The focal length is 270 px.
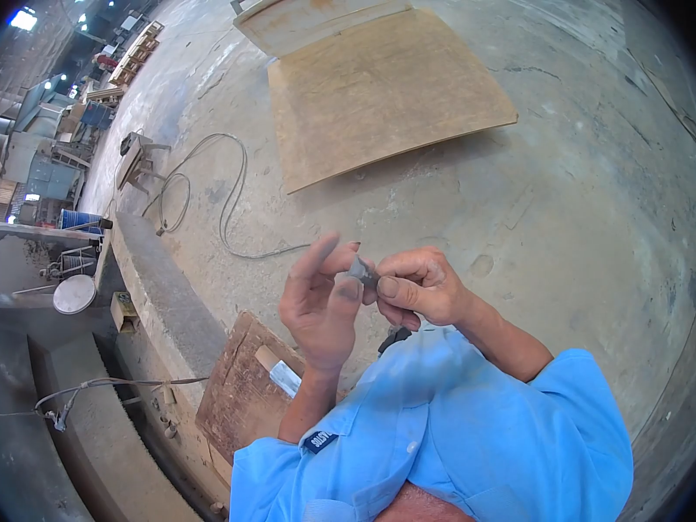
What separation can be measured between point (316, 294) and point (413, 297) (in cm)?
8.4

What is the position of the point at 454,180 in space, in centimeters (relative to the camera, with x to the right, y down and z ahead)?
(56.3, -42.7, 129.4)

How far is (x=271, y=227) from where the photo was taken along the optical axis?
1649 millimetres

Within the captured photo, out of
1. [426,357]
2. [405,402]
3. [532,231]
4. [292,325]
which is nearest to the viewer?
[292,325]

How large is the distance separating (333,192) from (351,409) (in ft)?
4.506

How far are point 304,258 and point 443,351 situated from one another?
271 millimetres

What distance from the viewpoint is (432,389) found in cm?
26.2

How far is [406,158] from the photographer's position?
138.6 centimetres

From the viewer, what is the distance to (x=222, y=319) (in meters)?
1.736

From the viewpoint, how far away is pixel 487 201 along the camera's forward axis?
4.046 feet

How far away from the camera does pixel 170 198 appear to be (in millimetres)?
2081

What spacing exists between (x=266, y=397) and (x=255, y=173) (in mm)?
1455

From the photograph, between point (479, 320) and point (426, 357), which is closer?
point (479, 320)

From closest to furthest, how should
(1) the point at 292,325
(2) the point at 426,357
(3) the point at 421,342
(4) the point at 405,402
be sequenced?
(1) the point at 292,325
(4) the point at 405,402
(2) the point at 426,357
(3) the point at 421,342

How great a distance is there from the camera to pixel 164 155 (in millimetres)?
2171

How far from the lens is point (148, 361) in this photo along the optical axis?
6.320 feet

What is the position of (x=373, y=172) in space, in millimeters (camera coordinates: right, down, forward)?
(149, -499, 1449)

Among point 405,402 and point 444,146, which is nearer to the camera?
point 405,402

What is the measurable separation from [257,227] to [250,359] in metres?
1.035

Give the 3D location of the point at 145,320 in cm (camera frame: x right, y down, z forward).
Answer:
(-133.2, 37.9, 135.7)

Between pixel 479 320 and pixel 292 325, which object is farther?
pixel 479 320

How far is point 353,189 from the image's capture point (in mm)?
1485

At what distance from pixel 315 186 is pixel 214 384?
1198 millimetres
